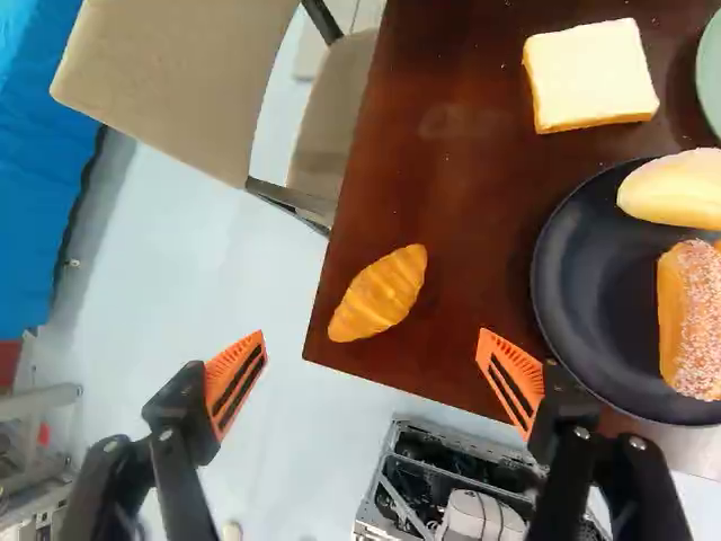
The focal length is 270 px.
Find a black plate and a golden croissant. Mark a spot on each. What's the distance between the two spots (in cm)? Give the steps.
Black plate: pixel (576, 306), depth ≈ 27.2 cm
Golden croissant: pixel (380, 295), depth ≈ 28.0 cm
Offset in the image plane ≈ 19.9 cm
Depth offset = 28.0 - 27.2 = 0.8 cm
Distance = √(offset in the image plane² + depth offset²) = √(19.9² + 0.8²) = 19.9 cm
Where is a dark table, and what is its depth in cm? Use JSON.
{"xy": [452, 193], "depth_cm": 31.6}
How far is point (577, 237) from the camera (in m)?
0.275
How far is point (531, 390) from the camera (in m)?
0.123
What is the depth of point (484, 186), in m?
0.309
